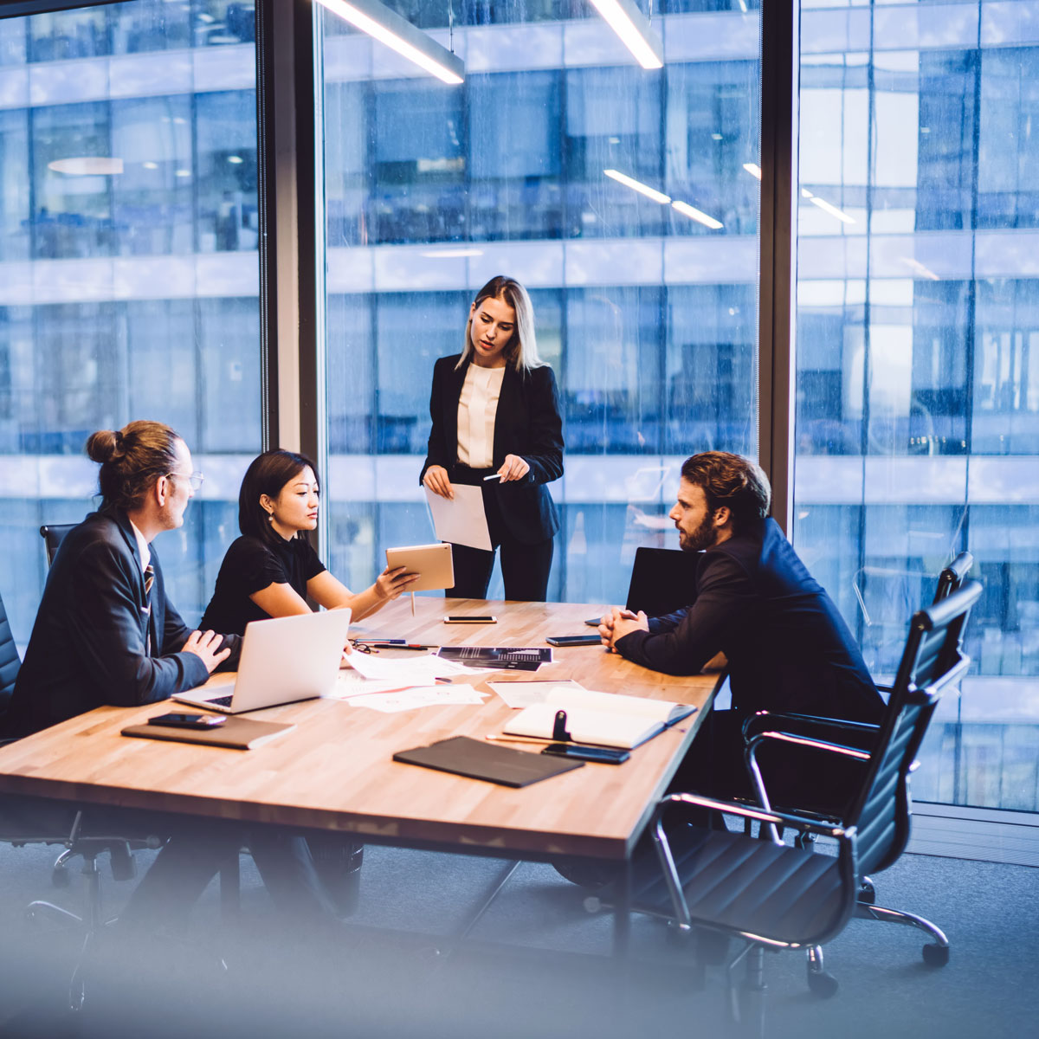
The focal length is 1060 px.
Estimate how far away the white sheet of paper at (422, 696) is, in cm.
233.5
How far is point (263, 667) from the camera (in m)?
2.195
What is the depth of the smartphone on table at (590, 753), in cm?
193.7
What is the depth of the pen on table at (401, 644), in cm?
292.0
